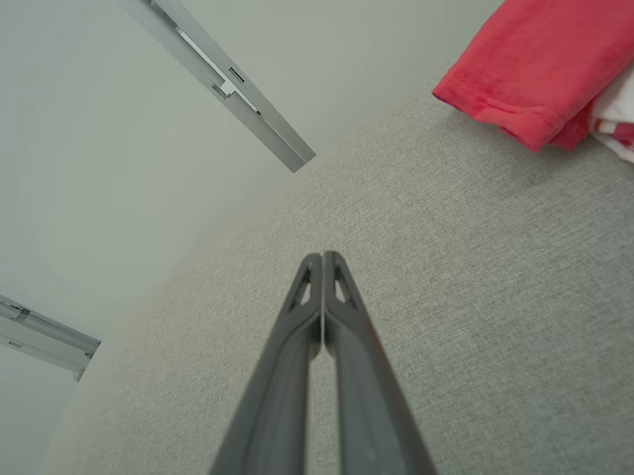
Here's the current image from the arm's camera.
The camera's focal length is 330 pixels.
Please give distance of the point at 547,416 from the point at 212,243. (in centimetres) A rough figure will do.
45 centimetres

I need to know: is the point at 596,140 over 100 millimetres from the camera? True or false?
True

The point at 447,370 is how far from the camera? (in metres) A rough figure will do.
0.16 metres

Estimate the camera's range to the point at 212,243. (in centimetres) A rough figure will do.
49 centimetres

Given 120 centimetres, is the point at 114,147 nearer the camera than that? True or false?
True

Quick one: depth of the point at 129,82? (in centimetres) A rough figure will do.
65 centimetres

